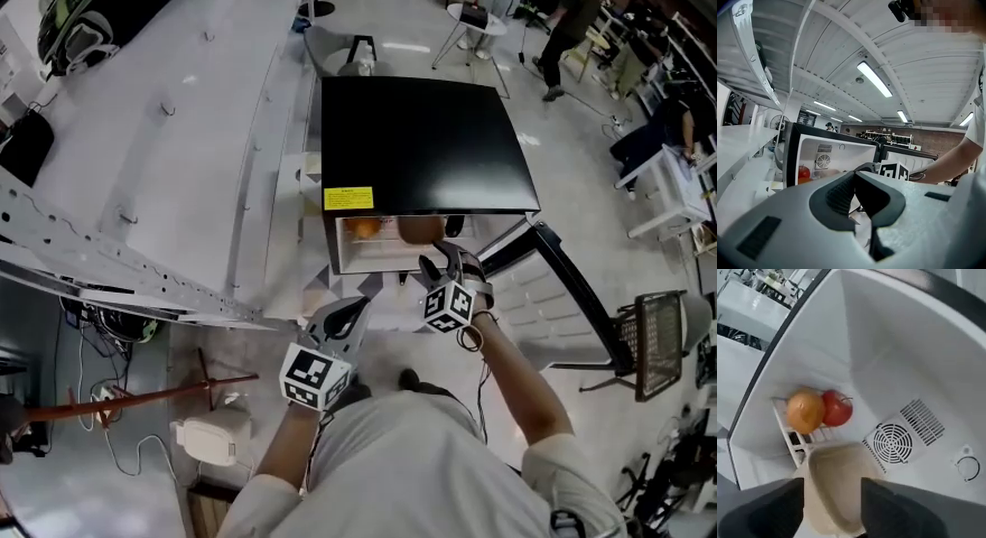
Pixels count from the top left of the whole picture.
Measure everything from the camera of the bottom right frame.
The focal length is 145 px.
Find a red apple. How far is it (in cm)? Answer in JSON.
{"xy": [835, 408], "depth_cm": 29.4}
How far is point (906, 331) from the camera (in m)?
0.16
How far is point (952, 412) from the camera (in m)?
0.22
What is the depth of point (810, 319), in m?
0.18
